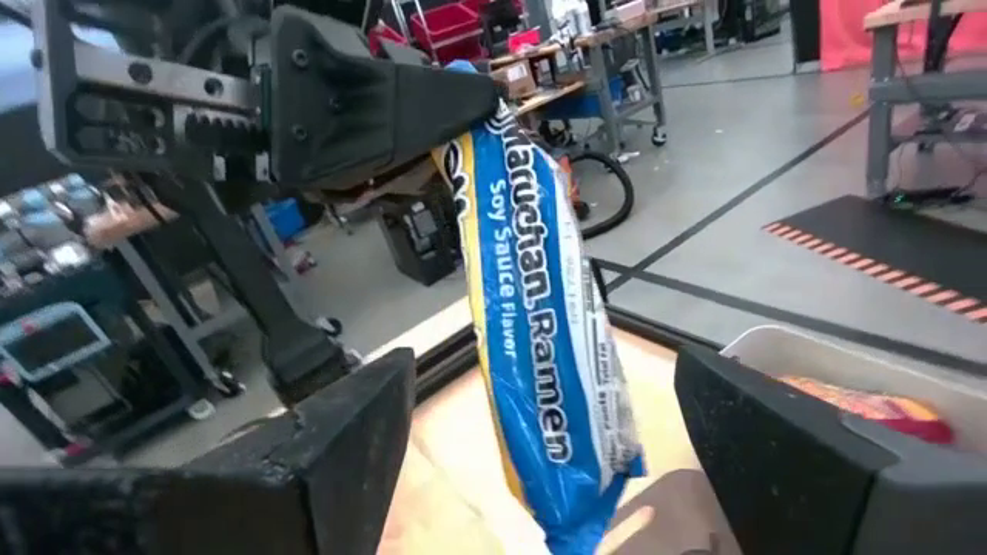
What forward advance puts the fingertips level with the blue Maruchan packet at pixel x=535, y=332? 1.1 inches
